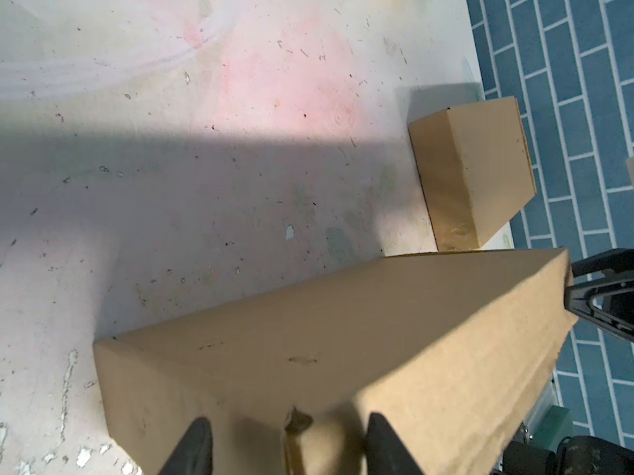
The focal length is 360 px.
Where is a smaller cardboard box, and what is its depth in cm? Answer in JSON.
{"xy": [471, 154], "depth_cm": 45.2}
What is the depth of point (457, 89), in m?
0.594
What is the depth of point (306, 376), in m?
0.112
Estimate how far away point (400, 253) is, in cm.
41.8
